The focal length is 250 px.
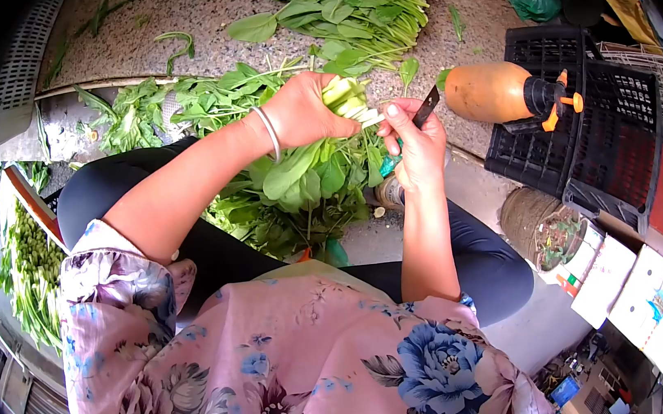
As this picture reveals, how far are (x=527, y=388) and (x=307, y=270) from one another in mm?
304

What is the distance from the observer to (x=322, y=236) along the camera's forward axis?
52.3cm

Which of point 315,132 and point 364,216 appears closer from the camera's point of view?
point 315,132

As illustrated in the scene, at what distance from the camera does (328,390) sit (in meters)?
0.118

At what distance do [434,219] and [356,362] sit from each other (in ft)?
0.651

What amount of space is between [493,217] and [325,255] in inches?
28.61

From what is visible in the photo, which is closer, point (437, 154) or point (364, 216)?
point (437, 154)

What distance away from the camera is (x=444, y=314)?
26.1 centimetres

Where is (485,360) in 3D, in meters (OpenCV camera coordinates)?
(0.120, 0.117, 0.142)

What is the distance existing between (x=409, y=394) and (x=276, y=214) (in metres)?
0.413

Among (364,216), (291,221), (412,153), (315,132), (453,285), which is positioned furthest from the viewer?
(364,216)

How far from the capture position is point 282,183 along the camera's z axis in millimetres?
315

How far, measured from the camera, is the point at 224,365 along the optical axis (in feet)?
0.423

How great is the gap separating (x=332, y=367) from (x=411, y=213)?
217 mm

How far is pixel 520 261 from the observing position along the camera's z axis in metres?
0.354

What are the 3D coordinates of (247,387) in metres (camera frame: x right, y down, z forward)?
(-0.054, 0.108, 0.118)

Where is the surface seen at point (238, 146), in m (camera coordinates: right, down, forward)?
(-0.076, -0.050, 0.194)

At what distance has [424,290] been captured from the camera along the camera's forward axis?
302 mm

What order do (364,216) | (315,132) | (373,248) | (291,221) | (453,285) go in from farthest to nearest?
1. (373,248)
2. (364,216)
3. (291,221)
4. (453,285)
5. (315,132)

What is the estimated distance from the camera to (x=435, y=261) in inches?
11.62

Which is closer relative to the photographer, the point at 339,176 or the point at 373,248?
the point at 339,176

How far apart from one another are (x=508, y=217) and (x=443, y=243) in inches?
28.34

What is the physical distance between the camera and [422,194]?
0.929 feet
